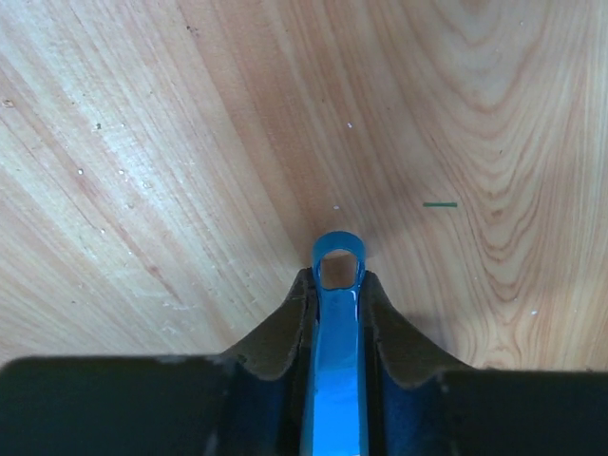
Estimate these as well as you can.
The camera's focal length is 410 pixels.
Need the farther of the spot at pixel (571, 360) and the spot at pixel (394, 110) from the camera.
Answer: the spot at pixel (571, 360)
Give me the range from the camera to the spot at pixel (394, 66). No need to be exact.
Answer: 115 millimetres
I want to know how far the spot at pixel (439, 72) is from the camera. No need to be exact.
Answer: 117 millimetres
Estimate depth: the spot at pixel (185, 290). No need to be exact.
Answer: 157 millimetres
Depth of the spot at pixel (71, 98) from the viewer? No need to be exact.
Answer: 112 millimetres
